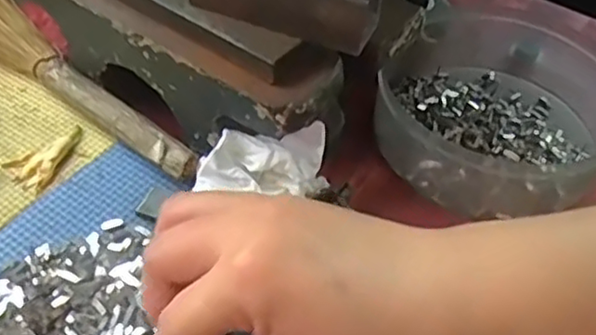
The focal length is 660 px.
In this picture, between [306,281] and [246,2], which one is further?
[246,2]

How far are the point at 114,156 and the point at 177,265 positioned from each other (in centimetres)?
13.8

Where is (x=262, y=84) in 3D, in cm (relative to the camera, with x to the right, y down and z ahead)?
(-1.7, -3.8, 30.6)

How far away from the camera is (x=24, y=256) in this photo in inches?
12.27

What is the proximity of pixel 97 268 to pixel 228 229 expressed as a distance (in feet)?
0.311

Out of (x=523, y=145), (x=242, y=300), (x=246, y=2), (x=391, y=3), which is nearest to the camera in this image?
(x=242, y=300)

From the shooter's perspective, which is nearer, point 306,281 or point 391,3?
point 306,281

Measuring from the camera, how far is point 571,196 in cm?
35.9

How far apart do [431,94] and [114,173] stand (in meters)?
0.199

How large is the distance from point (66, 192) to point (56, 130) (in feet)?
0.155

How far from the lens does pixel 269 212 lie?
23.4cm

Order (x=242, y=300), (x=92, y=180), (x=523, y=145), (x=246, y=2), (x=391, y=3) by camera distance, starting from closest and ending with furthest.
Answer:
1. (x=242, y=300)
2. (x=246, y=2)
3. (x=92, y=180)
4. (x=523, y=145)
5. (x=391, y=3)

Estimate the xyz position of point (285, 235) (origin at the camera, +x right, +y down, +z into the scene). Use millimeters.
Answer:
(-4, 23, 222)

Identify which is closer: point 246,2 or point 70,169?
point 246,2

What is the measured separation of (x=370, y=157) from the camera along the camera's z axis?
1.249 ft

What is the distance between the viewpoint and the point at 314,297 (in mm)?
213

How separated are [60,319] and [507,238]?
0.618 ft

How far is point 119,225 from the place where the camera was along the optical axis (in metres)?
0.325

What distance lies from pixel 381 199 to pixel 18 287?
18.8cm

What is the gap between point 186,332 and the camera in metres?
0.228

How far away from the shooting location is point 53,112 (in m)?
0.382

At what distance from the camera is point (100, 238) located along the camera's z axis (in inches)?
12.47

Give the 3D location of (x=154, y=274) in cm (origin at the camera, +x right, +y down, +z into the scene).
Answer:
(-5.3, 4.0, 24.3)
